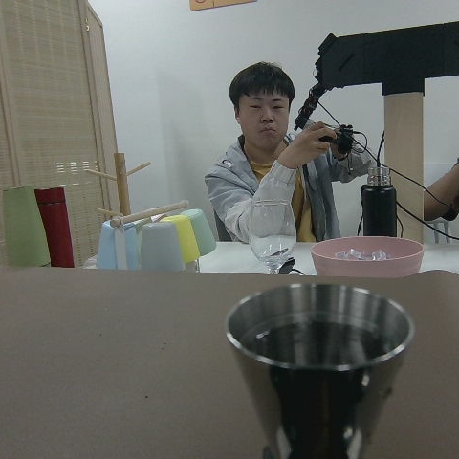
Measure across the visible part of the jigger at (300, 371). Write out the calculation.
Real span ≈ 6.6 cm
Opposite edges: (241, 371), (396, 371)
Span in the image = 396 - 241 = 155 px
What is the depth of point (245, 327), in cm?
21.4
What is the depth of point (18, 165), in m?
1.520
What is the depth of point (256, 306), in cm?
22.3
